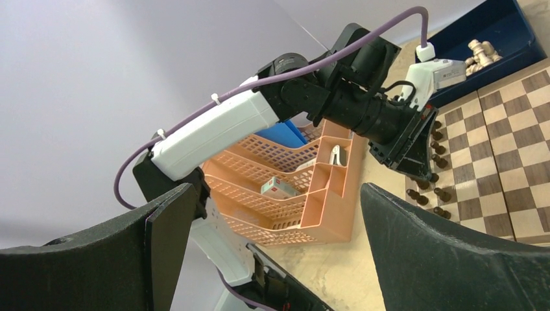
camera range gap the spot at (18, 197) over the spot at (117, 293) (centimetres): 57
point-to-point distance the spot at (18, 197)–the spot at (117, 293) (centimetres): 81
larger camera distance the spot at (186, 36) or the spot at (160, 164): spot at (186, 36)
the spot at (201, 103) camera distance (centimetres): 84
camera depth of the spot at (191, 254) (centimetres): 84
